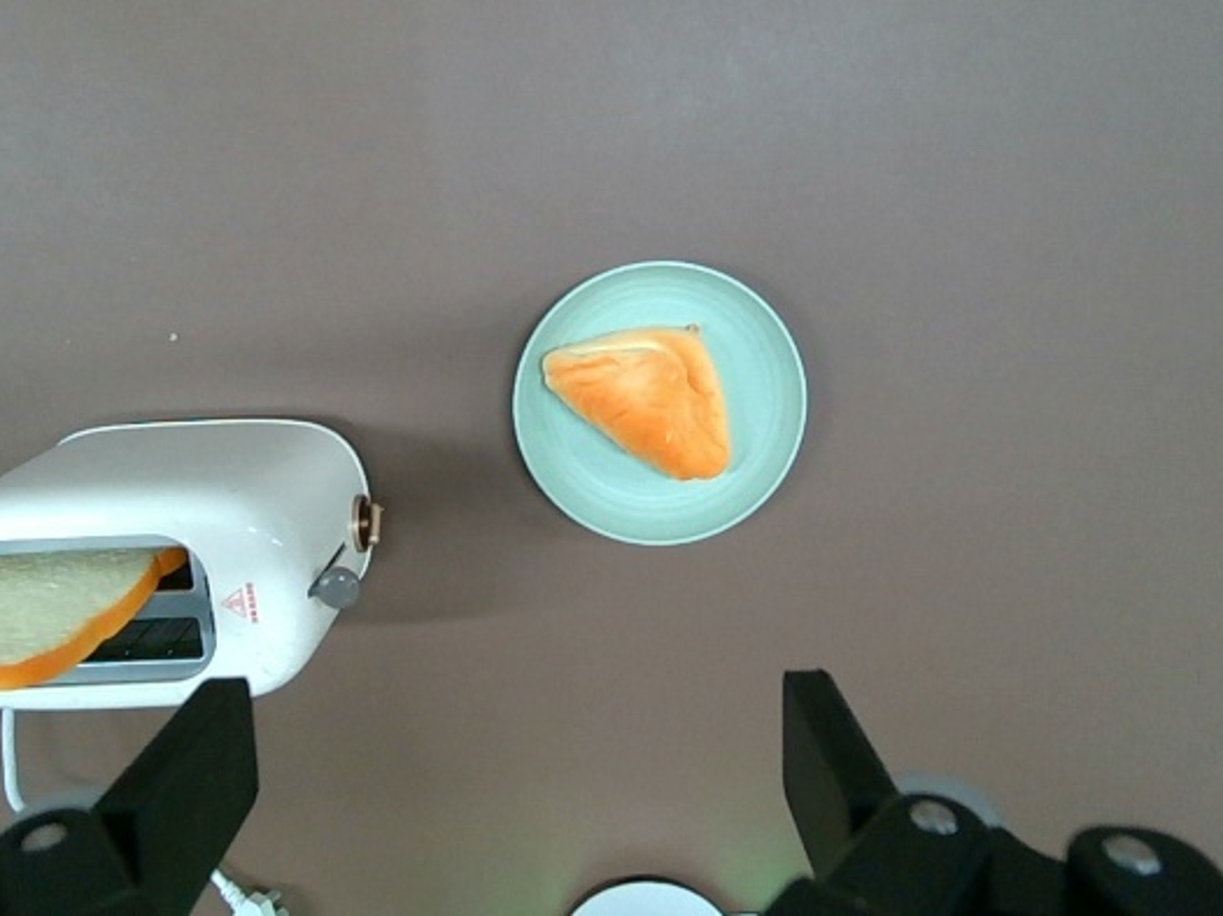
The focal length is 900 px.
The physical width of the plate at column 623, row 497 comes out to 20 cm.
